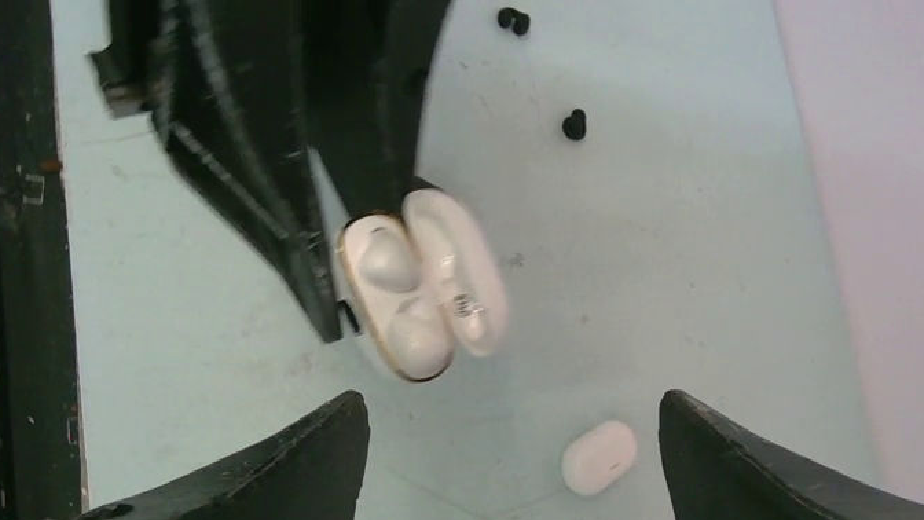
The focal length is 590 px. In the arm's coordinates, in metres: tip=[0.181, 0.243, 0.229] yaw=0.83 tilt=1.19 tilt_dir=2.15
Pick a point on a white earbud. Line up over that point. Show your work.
White earbud: pixel (389, 264)
Spot straight below the gripper: (308, 443)
Error right in the image: about -0.024 m (measured in the arm's xy plane; from this camera angle, the point appears right of the landing spot)
Error up in the image: about 0.040 m
Image right, in the arm's axes = (cos(yaw), sin(yaw)) = (cos(0.83), sin(0.83)) = (0.675, 0.738)
Image up, in the arm's axes = (-sin(yaw), cos(yaw)) = (-0.738, 0.675)
Move = error right * image right + error up * image up = -0.024 * (0.675, 0.738) + 0.040 * (-0.738, 0.675) = (-0.046, 0.009) m
Target = tip + move = (0.181, 0.243) + (-0.046, 0.009) = (0.135, 0.252) m
Distance to move = sqrt((-0.046)^2 + 0.009^2) = 0.047 m
Lined up before the move (within 0.02 m)? 0.047 >= 0.02, so no
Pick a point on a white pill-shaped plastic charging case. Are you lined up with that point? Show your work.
White pill-shaped plastic charging case: pixel (429, 303)
Spot straight below the gripper: (308, 443)
Error right in the image: about -0.011 m (measured in the arm's xy plane; from this camera angle, the point appears right of the landing spot)
Error up in the image: about 0.032 m
Image right, in the arm's axes = (cos(yaw), sin(yaw)) = (cos(0.83), sin(0.83)) = (0.675, 0.738)
Image up, in the arm's axes = (-sin(yaw), cos(yaw)) = (-0.738, 0.675)
Move = error right * image right + error up * image up = -0.011 * (0.675, 0.738) + 0.032 * (-0.738, 0.675) = (-0.031, 0.013) m
Target = tip + move = (0.181, 0.243) + (-0.031, 0.013) = (0.150, 0.256) m
Distance to move = sqrt((-0.031)^2 + 0.013^2) = 0.034 m
Lined up (within 0.02 m)? 0.034 >= 0.02, so no
